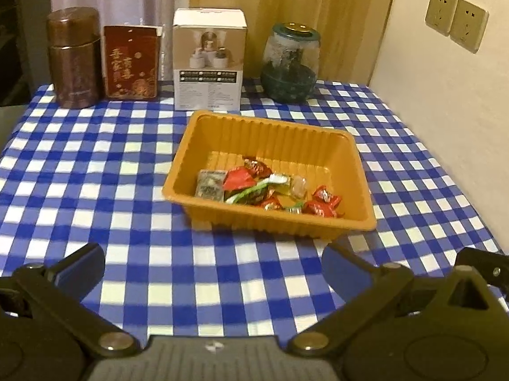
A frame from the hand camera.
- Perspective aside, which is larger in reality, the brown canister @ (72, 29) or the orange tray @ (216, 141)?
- The orange tray
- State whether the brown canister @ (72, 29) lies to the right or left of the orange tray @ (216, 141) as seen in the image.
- Left
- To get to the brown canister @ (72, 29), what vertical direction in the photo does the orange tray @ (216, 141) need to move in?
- Up
